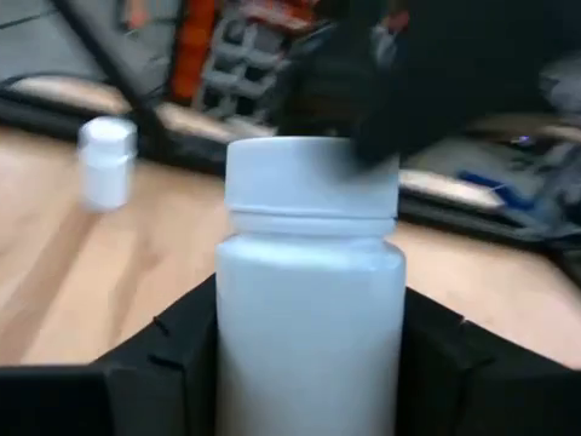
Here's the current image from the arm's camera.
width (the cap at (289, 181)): 0.015 m
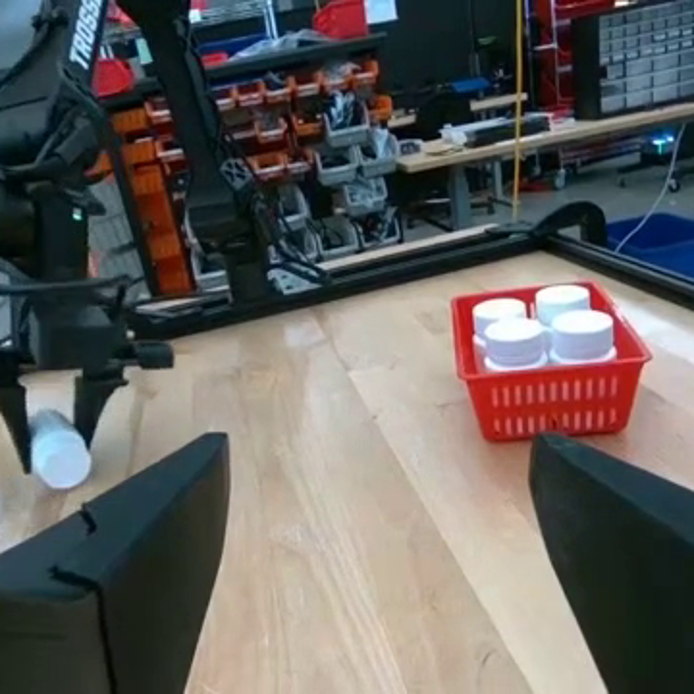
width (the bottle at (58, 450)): 0.040 m
